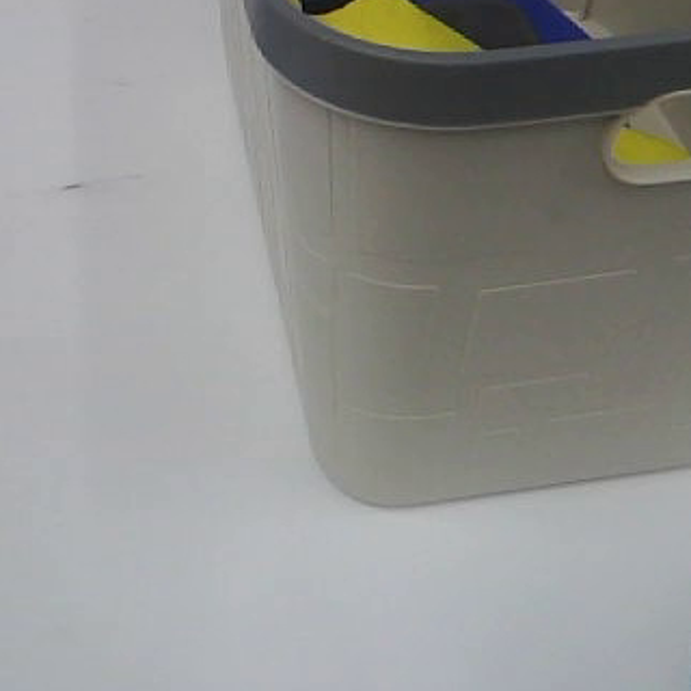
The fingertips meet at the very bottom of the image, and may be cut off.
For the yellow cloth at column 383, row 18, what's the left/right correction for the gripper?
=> right: 5.8 centimetres
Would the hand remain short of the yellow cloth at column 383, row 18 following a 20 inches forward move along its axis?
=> nope
